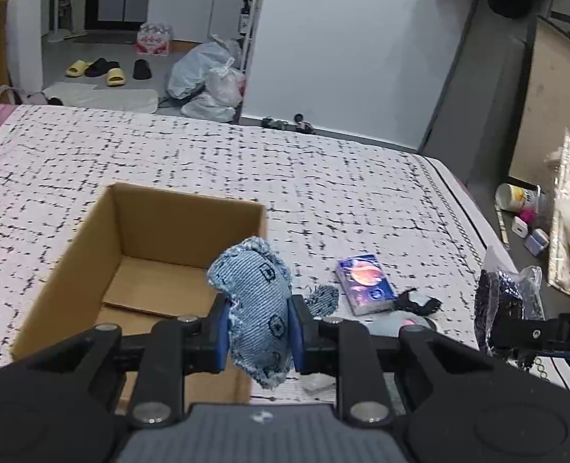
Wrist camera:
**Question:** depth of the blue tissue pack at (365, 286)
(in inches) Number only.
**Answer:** 16.9

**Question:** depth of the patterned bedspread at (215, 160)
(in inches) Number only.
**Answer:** 23.8

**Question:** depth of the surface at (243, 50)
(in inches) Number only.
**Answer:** 66.6

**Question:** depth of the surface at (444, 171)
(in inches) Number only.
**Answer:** 29.5

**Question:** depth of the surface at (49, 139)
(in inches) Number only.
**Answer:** 21.9

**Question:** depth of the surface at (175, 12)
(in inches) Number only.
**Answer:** 92.0

